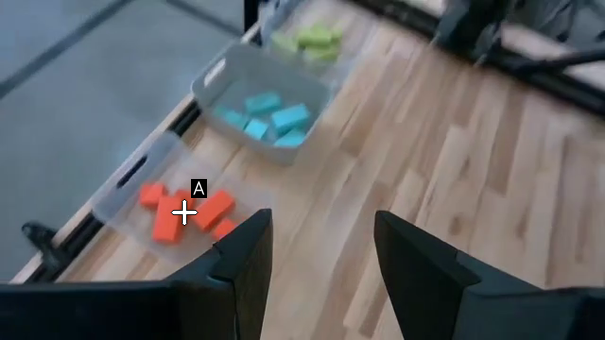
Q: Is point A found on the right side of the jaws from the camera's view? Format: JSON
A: {"estimate": false}
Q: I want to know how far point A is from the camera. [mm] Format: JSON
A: {"estimate_mm": 441}
